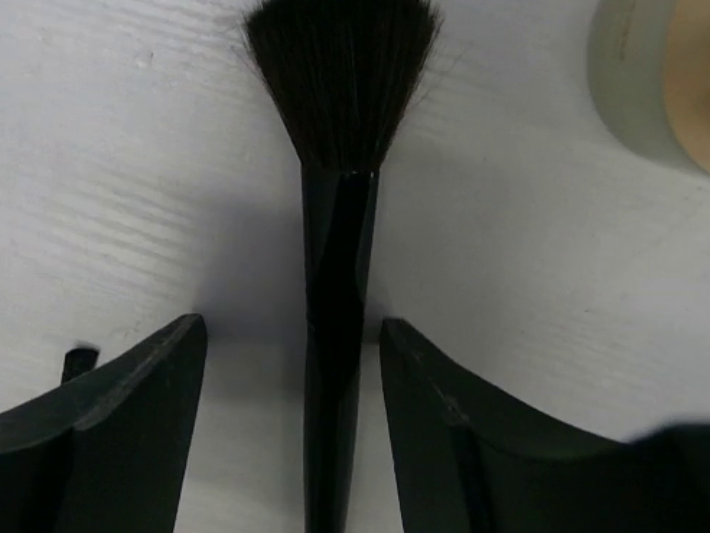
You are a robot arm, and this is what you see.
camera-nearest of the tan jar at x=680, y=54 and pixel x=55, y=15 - the tan jar at x=680, y=54
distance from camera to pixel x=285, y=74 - 12 centimeters
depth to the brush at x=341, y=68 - 11 centimeters
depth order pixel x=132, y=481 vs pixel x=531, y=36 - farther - pixel x=531, y=36
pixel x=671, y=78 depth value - 10 centimeters
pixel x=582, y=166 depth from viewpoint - 14 centimeters
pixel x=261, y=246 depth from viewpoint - 14 centimeters
